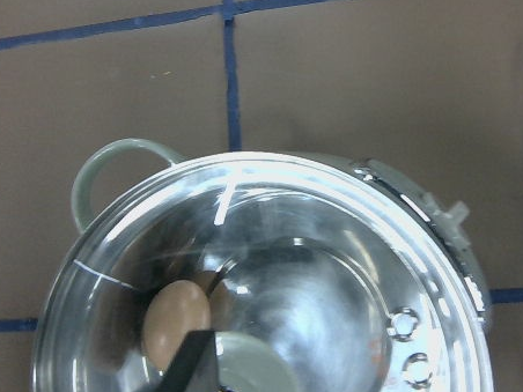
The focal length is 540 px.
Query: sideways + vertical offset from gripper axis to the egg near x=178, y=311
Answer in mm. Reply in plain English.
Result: To center the egg near x=178, y=311 on the tool axis, the gripper moves 114 millimetres to the left and 70 millimetres down.
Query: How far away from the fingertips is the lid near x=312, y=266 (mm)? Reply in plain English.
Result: The gap from the gripper tips to the lid near x=312, y=266 is around 206 millimetres.
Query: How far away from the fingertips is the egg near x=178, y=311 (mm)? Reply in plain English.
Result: The gap from the gripper tips to the egg near x=178, y=311 is around 222 millimetres.
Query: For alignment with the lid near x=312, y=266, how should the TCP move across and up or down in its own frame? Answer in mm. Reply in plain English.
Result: To center the lid near x=312, y=266 on the tool axis, the gripper moves 29 millimetres to the left and 47 millimetres down.
